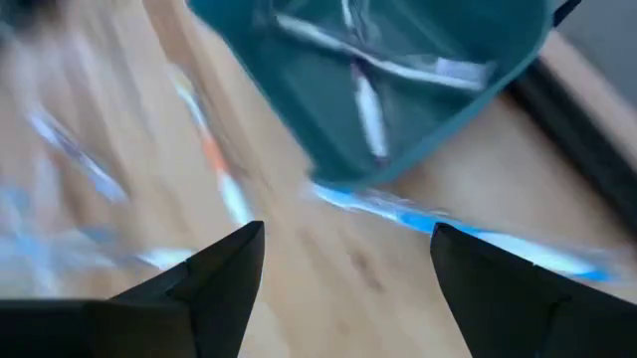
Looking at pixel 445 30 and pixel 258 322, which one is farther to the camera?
pixel 258 322

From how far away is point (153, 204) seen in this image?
1.008 feet

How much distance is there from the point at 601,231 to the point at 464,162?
85 mm

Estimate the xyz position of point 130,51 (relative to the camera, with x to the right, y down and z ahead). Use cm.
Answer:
(-20.6, -14.3, 35.3)

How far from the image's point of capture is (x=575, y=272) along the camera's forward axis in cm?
19.0

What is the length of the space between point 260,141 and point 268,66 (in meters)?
0.065

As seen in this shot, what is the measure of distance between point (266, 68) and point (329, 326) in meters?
0.212

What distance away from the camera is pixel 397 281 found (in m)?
0.223

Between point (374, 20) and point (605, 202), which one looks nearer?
point (605, 202)

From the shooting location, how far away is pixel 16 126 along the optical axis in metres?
0.402

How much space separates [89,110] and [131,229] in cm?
15.5

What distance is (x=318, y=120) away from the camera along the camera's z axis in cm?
25.7

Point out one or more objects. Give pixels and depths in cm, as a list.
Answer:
- blue toothbrush (418, 219): 22.4 cm

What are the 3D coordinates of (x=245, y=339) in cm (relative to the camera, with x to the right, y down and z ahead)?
(-5.8, 12.6, 25.5)

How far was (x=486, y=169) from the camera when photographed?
0.215m

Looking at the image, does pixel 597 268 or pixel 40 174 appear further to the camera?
pixel 40 174

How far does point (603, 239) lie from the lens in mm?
188

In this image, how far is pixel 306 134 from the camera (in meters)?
0.235
